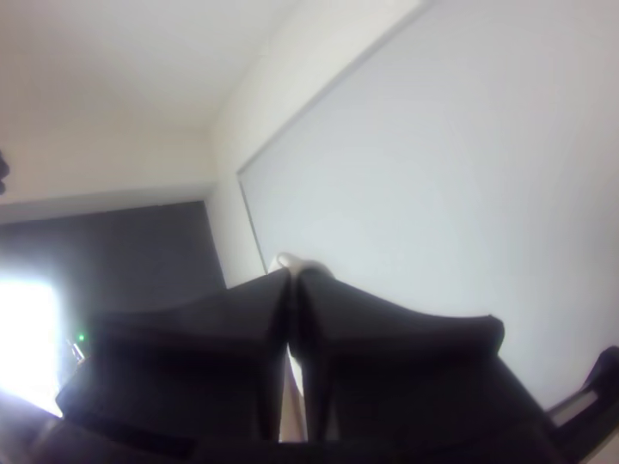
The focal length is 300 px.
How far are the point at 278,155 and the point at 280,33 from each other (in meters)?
0.55

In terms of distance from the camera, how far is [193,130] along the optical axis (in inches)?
65.31

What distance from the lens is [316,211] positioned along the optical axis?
44.09 inches

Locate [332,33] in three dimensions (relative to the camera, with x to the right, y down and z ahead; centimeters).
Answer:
(8.8, -69.2, 86.9)

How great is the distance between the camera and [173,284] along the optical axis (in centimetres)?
168.1

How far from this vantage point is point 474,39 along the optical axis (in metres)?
0.54

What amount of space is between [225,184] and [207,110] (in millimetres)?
448

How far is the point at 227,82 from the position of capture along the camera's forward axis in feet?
4.42

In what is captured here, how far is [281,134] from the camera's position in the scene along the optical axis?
1197 mm

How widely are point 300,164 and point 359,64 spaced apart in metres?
0.46

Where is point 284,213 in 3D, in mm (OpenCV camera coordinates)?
(-106, -80, 1276)

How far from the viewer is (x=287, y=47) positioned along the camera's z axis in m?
1.05

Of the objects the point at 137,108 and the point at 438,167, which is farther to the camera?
the point at 137,108

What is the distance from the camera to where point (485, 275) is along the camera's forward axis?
67.1cm

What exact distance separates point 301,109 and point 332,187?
0.34 meters

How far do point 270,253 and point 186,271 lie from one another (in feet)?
2.28

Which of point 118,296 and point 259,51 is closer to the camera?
point 259,51

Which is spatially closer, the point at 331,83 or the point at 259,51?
the point at 331,83

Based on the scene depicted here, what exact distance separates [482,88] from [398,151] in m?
0.32

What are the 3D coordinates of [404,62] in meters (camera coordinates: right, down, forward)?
(0.281, -0.479, 0.717)

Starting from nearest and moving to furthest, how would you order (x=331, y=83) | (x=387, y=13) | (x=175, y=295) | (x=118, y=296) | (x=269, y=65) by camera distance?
(x=387, y=13), (x=331, y=83), (x=269, y=65), (x=118, y=296), (x=175, y=295)

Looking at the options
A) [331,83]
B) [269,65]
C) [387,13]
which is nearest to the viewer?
[387,13]

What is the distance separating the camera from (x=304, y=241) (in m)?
1.21
